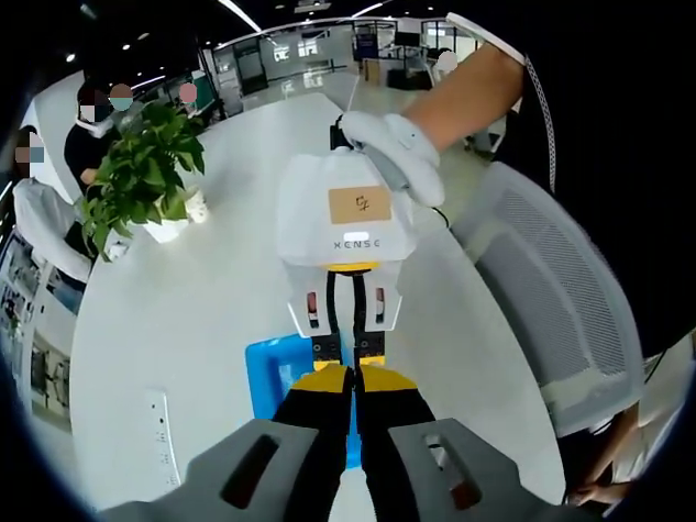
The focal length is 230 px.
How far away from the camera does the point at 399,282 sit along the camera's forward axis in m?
0.350

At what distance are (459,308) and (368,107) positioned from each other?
3449mm

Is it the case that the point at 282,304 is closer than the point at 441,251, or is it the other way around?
the point at 282,304

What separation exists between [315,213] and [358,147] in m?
0.047

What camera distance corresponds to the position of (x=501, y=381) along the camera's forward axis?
23.5cm

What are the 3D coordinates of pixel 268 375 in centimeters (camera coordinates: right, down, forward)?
(-10.7, 15.3, 27.3)

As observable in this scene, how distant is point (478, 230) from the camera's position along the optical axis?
1.203ft

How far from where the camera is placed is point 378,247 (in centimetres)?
9.7

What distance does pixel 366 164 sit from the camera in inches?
3.91

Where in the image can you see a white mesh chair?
(544, 284)

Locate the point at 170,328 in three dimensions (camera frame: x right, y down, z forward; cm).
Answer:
(-33.3, 12.5, 33.0)

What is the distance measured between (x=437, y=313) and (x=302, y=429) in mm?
295

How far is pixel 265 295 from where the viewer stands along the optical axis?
359mm

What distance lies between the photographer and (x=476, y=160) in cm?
184.2

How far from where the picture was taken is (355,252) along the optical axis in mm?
96

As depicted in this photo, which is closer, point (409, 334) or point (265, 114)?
point (409, 334)

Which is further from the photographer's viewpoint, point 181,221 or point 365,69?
point 365,69

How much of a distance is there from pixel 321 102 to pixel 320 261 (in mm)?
1292

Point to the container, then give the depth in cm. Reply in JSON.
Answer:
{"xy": [269, 376], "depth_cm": 27.3}
